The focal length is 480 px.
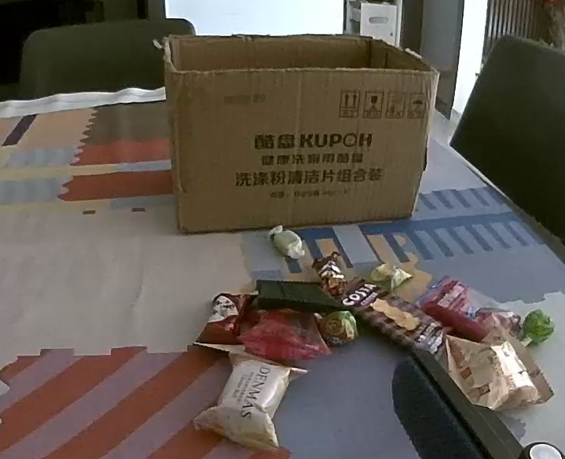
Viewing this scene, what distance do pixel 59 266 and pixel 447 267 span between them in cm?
33.8

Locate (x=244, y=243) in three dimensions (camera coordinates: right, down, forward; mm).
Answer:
(-33, 12, 427)

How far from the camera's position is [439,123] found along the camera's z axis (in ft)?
9.712

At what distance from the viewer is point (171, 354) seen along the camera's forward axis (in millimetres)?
311

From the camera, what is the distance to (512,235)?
0.462 meters

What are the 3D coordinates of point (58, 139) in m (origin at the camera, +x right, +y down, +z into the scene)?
(-0.311, -0.127, 0.617)

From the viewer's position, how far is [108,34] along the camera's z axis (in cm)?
87.6

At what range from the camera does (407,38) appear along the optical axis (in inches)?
140.42

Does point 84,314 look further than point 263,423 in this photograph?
Yes

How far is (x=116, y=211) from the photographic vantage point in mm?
458

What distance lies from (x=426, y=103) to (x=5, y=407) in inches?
15.84

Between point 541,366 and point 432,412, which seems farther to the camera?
point 541,366

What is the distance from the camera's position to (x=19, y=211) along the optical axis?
0.447 meters

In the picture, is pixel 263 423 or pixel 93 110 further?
pixel 93 110

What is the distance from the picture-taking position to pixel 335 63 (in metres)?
0.512

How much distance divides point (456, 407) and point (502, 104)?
0.956 m

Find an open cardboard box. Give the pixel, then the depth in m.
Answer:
(296, 130), 0.393 m

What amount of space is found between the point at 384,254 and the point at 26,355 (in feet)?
1.001
